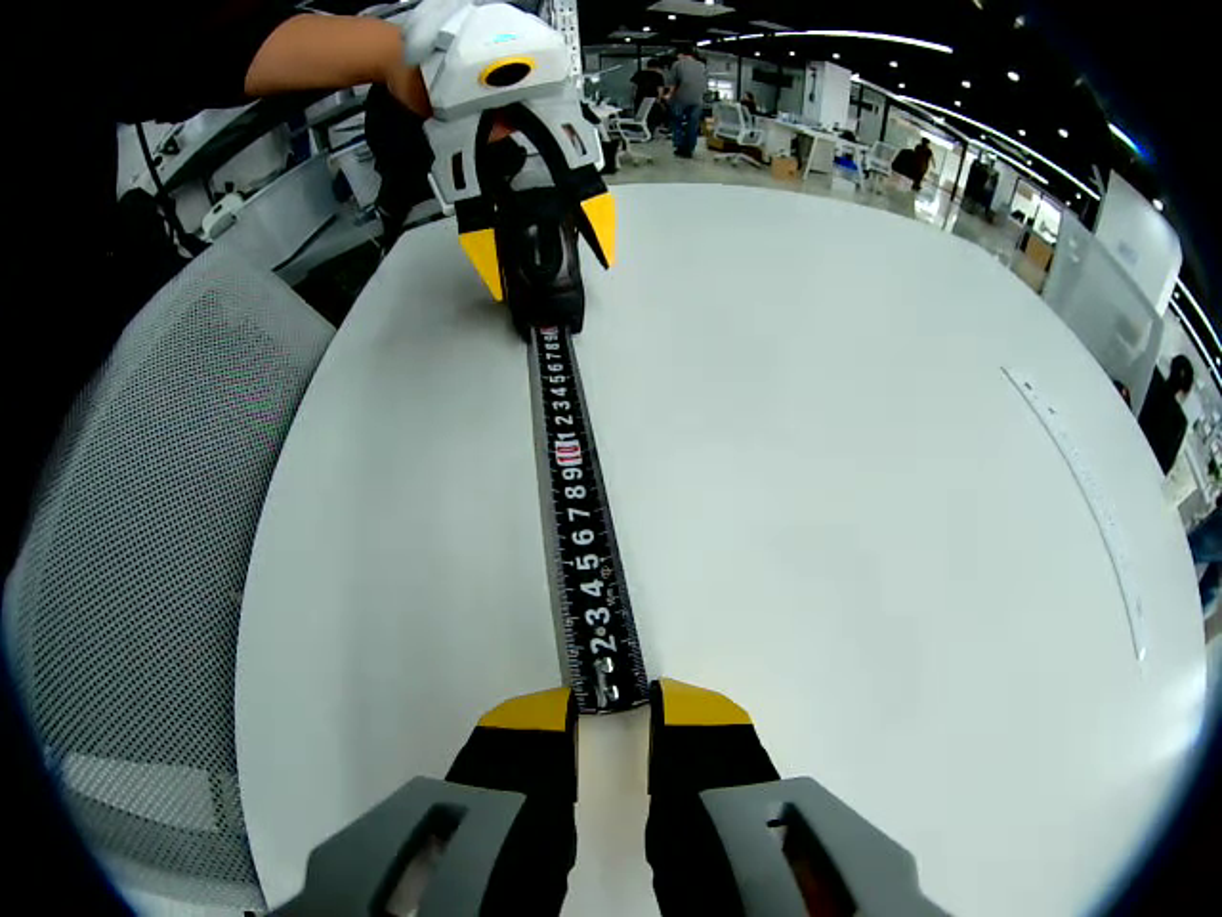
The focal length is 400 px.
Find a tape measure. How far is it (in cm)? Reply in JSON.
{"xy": [596, 629], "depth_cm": 12.5}
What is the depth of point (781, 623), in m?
0.13
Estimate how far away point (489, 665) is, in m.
0.13
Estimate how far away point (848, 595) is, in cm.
13.3
